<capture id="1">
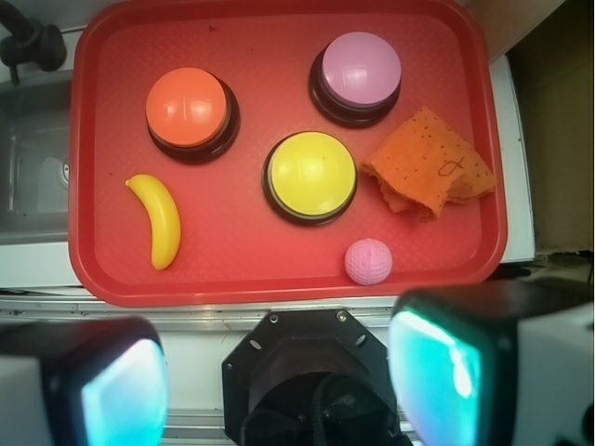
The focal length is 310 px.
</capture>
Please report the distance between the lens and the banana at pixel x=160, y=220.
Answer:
26.3 cm
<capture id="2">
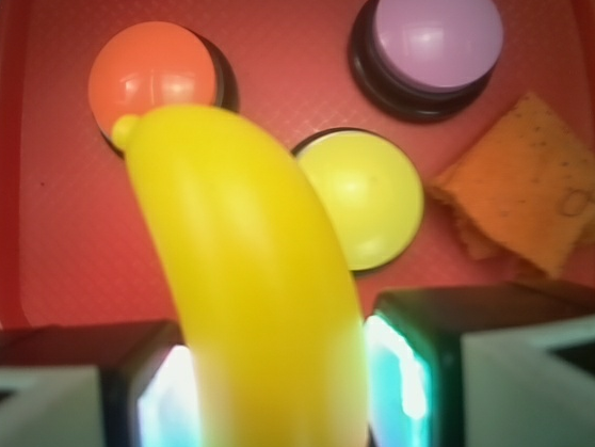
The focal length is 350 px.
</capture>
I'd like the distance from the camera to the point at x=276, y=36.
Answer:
21.0 cm
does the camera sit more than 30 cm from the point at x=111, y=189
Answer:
no
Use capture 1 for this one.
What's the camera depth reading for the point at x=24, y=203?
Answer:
29.5 cm
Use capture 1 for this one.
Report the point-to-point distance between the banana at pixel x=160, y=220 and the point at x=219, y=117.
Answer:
10.2 cm
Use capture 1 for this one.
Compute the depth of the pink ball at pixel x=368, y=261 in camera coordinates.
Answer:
26.4 cm
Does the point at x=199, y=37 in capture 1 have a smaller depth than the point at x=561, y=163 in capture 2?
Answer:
no
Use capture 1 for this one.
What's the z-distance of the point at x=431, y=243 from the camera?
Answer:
28.5 cm
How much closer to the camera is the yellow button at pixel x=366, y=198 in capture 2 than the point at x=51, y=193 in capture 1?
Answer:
11.6 cm
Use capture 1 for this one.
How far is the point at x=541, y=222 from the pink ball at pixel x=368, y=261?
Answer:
19.3 cm
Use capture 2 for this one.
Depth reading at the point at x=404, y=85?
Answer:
18.8 cm
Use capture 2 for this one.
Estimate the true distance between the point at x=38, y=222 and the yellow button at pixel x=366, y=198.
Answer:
19.7 cm
